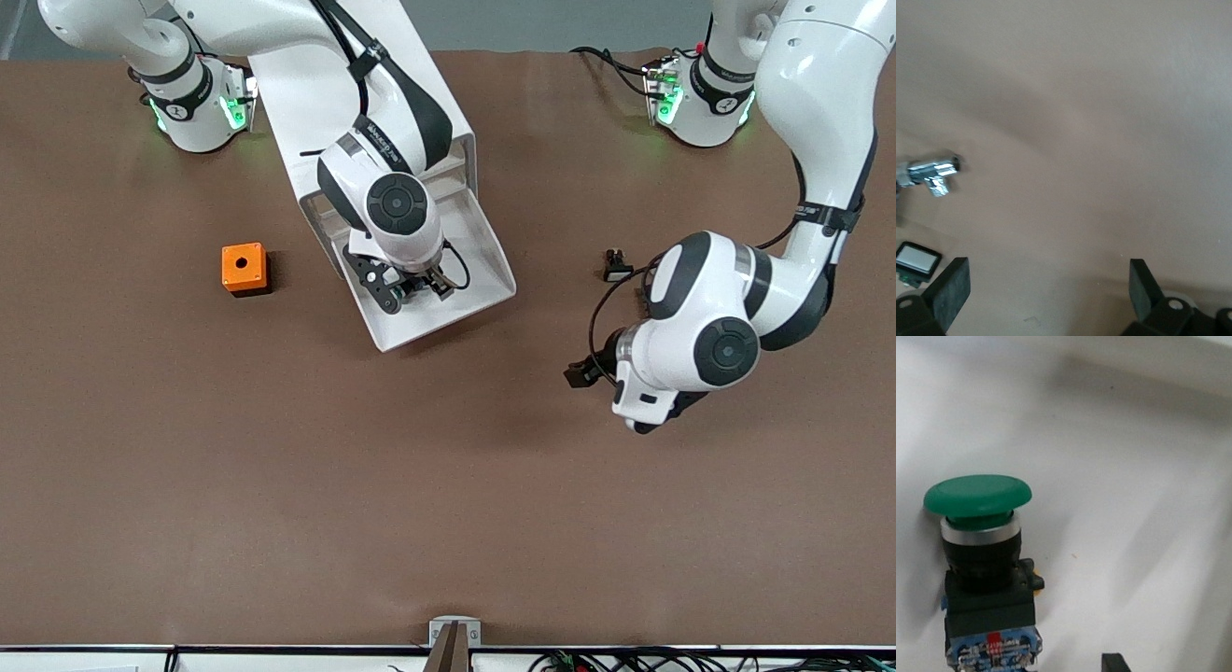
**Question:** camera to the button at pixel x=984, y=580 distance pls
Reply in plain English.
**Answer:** Relative to the camera, the button at pixel x=984, y=580 sits at a depth of 16.7 cm.

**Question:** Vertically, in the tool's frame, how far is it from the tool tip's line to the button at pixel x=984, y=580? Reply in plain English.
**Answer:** The vertical component of the button at pixel x=984, y=580's offset from the gripper axis, in the wrist image, is 3.3 cm up.

